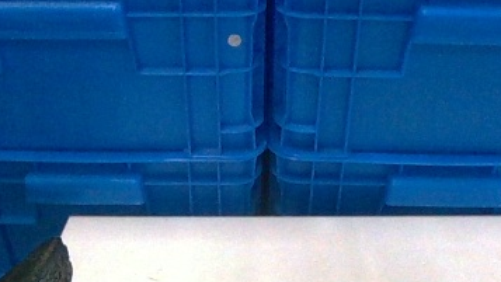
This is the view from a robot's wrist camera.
Question: How far to go forward till I'm level with the deep blue crate @ (65, 23) in mm? Just the number.
Answer: 319

Question: Should you shift left or right to be lined up with the deep blue crate @ (65, 23)?
Answer: left

